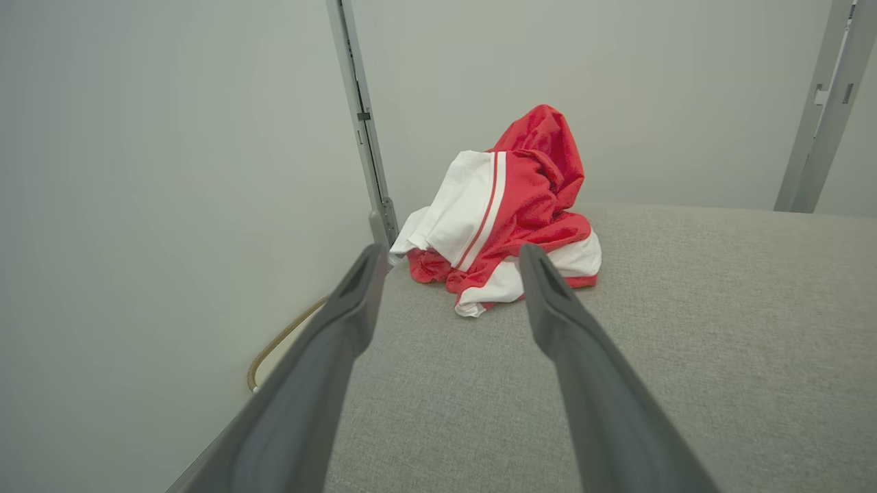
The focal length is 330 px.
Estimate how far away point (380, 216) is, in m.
0.948
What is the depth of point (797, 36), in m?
0.541
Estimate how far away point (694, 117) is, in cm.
65.7
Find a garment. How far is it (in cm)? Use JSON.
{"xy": [510, 187], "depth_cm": 36.5}
